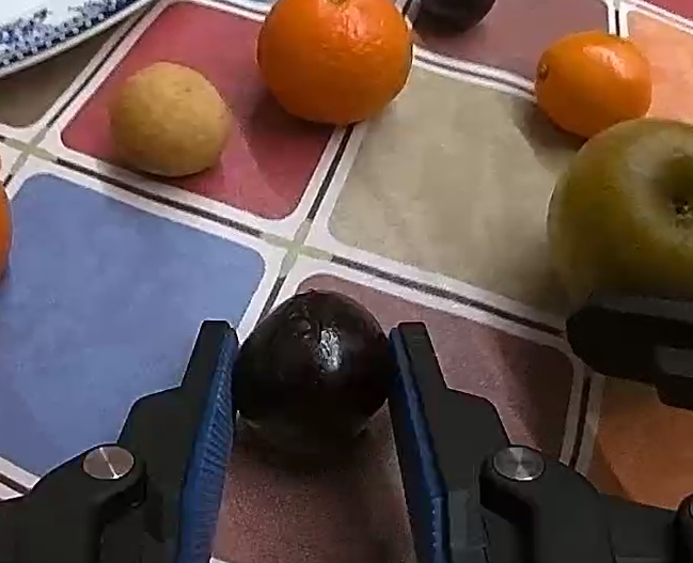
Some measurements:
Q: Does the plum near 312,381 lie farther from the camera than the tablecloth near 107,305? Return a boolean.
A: false
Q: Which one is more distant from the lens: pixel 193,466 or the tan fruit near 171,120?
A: the tan fruit near 171,120
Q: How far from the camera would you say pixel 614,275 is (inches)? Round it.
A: 5 inches
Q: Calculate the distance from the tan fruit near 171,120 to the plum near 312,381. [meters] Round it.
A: 0.07 meters
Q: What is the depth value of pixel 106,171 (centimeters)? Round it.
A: 16 centimeters
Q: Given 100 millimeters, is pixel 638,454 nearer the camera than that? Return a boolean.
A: false
